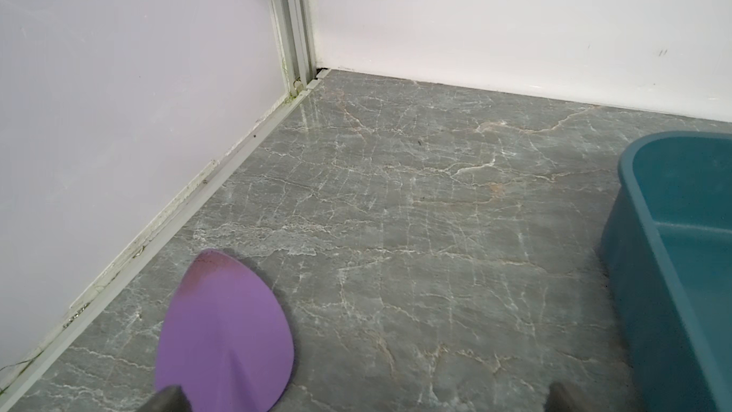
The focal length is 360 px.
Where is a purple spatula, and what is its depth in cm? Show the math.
Pixel: (223, 348)
Edges: (155, 381), (281, 395)
Size in the image = sqrt((281 - 155)**2 + (395 - 381)**2) = 127 px
Real size ~ 6.8 cm
Depth = focal length * real size / size in the image = 360 * 6.8 / 127 = 19.3 cm
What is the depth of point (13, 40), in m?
0.210
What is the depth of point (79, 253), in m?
0.272
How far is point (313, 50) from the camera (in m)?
0.486
